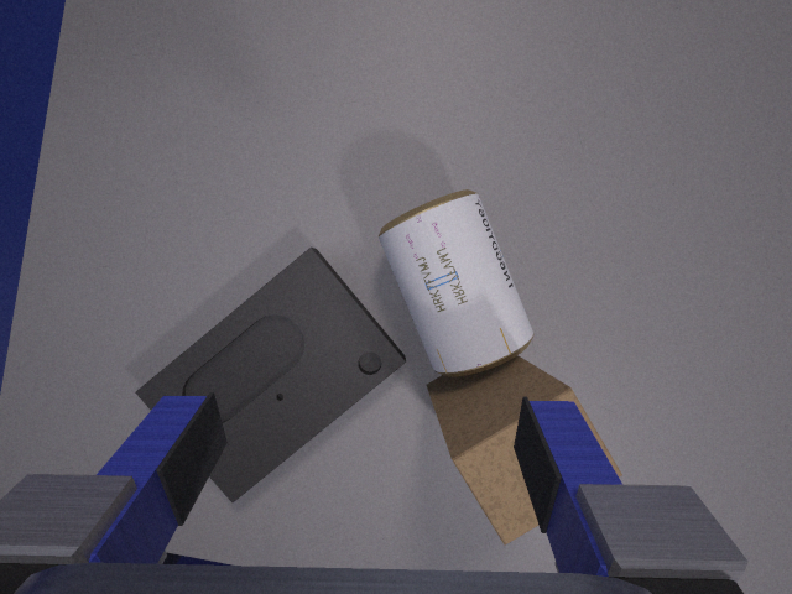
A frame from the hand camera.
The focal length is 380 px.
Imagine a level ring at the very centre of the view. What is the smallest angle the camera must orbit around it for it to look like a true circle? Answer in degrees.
3
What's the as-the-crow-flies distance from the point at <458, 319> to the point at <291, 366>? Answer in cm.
13
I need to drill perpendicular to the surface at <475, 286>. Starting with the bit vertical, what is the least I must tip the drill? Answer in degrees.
9
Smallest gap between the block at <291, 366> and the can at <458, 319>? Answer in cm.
2
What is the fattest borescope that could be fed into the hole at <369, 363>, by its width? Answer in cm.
2
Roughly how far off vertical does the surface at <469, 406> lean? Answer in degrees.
0
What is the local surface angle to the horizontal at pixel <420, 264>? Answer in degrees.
33
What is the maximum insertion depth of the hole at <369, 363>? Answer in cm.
1
